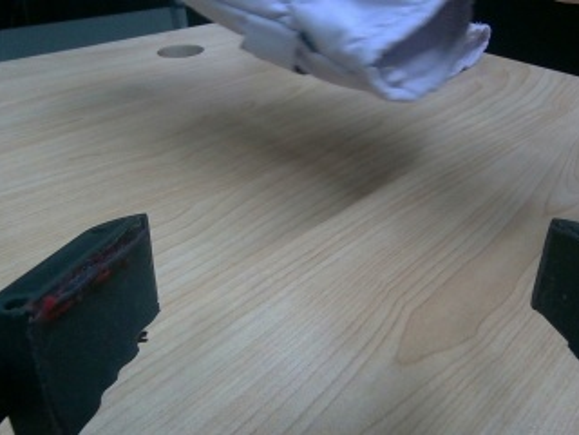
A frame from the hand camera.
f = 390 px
| point [493, 75] depth value | 360 millimeters. |
| sensor-to-table at [304, 272] distance | 172 millimeters. |
| point [167, 19] minus point [398, 182] depth | 1298 millimeters. |
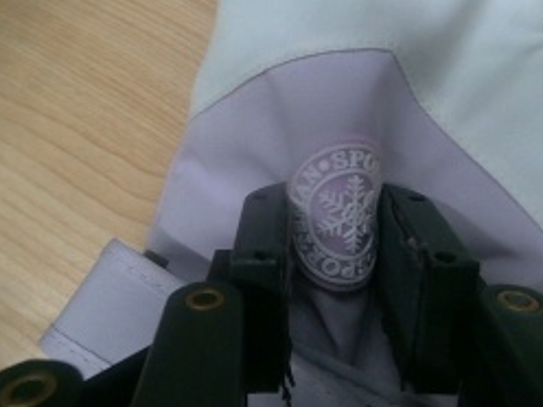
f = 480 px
| the top glove at [436, 75] depth value | 120 millimeters. |
| sensor-to-round snowflake badge at [338, 219] distance | 96 millimeters. |
| point [110, 1] minus point [235, 224] depth | 90 millimeters. |
